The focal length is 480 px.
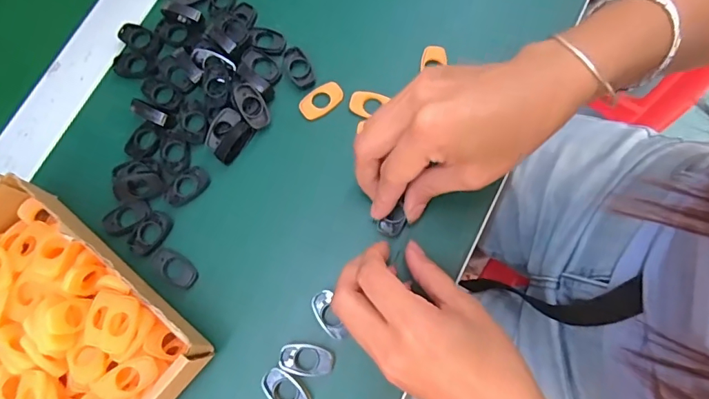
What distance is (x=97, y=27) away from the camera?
36.6 cm

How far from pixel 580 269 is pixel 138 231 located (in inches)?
14.09

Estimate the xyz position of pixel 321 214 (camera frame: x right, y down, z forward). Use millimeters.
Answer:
(-24, 11, 344)

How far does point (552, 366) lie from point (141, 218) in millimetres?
359

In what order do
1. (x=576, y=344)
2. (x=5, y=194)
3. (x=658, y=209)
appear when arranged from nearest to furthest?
(x=658, y=209) < (x=5, y=194) < (x=576, y=344)

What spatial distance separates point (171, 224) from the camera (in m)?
0.326

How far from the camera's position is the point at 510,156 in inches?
10.49

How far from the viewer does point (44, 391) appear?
27.5cm

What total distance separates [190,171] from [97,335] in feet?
0.385

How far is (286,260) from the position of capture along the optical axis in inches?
13.27

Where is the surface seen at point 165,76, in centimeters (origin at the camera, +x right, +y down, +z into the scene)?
(-13.8, -9.0, 35.1)

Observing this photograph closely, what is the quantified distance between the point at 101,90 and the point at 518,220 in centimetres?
40.2

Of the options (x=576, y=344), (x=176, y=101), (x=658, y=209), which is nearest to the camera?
(x=658, y=209)

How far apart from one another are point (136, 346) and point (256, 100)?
0.575ft

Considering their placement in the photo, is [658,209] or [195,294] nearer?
[658,209]

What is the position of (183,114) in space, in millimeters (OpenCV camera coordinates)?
(-121, -60, 341)

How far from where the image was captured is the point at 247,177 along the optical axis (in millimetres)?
338

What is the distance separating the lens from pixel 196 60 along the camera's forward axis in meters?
0.349

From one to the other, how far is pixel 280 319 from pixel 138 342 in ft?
0.288

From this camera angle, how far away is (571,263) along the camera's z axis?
1.412ft

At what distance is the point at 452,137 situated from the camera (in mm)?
254

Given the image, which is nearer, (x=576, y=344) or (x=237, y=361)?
(x=237, y=361)
